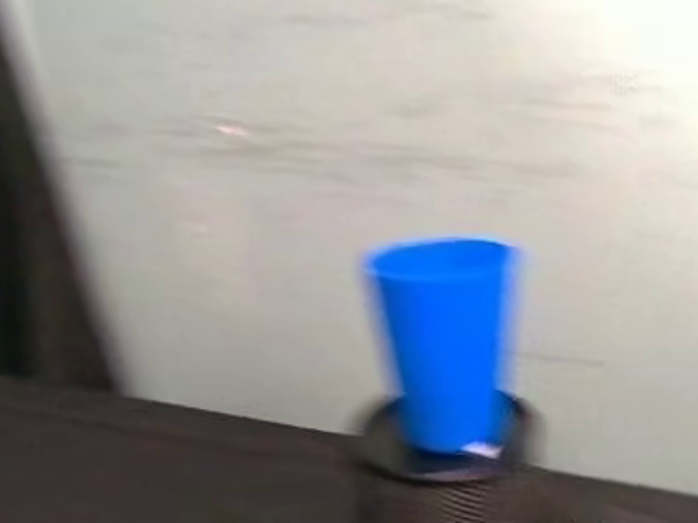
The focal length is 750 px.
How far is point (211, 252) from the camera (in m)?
0.914
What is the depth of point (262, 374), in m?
0.947
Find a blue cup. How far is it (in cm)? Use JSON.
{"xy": [442, 288], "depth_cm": 28.8}
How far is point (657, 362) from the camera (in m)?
0.696
